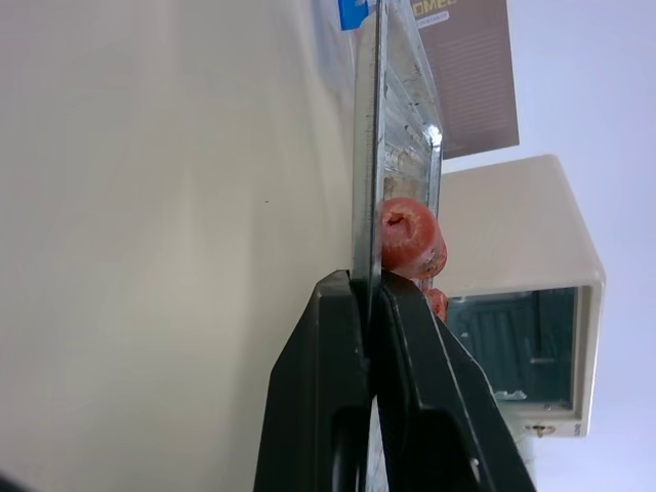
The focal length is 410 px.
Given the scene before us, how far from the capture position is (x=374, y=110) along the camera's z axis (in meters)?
0.079

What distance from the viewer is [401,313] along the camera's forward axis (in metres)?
0.070

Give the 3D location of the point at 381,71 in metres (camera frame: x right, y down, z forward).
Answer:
(0.011, -0.035, 0.080)

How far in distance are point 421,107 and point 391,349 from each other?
0.463 ft

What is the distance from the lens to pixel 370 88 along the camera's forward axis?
80 millimetres

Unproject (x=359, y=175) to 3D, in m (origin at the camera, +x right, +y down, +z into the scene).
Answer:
(0.006, -0.014, 0.080)

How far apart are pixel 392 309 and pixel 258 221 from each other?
12.1 cm

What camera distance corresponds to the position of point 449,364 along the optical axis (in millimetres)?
62

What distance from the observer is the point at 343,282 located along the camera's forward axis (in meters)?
0.079

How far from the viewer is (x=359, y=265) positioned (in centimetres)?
8.1

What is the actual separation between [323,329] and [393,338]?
0.012 meters

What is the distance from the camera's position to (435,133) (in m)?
0.204

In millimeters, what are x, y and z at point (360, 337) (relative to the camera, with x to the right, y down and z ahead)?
(5, 15, 66)

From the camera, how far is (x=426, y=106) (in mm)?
187

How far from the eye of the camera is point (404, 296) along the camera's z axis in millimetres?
74

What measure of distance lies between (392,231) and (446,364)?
0.043 metres
